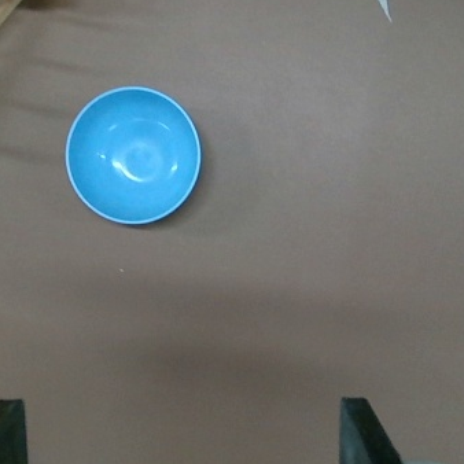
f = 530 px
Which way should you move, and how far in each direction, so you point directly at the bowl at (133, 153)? To point right at the bowl at (133, 153), I need to shift 0.079 m left and 0.085 m up.
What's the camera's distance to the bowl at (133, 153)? The distance between the lens and the bowl at (133, 153) is 0.557 m.
